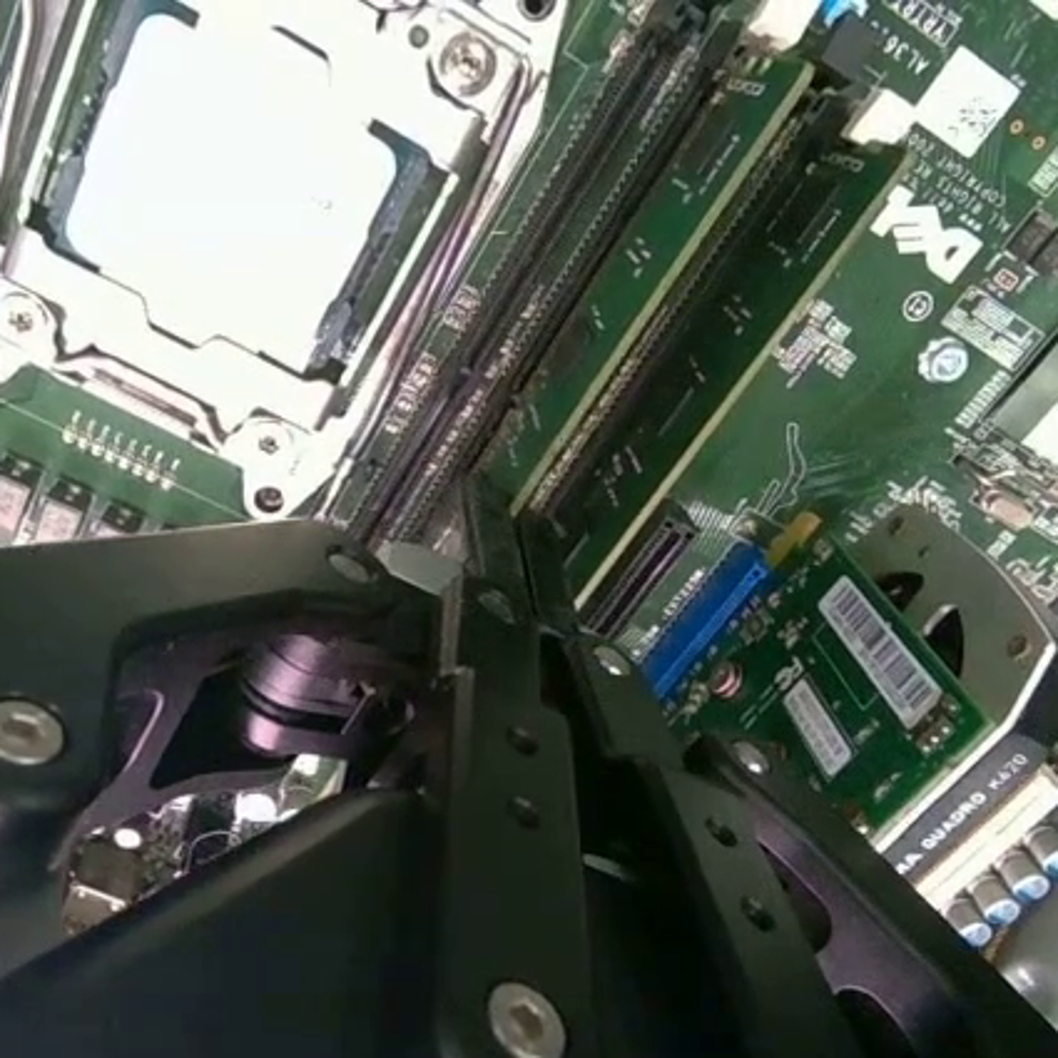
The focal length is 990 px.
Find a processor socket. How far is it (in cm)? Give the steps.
Pixel: (257, 177)
Edge pixels: (48, 91), (438, 279)
Apparent span = √((438 - 48)² + (279 - 91)²) = 433 px
Actual span ≈ 6.7 cm
Distance from the camera = focal length × actual span / apparent span = 990 × 6.7 / 433 = 15.3 cm
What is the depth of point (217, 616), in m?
0.099
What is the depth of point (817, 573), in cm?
17.0
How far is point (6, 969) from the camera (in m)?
0.066
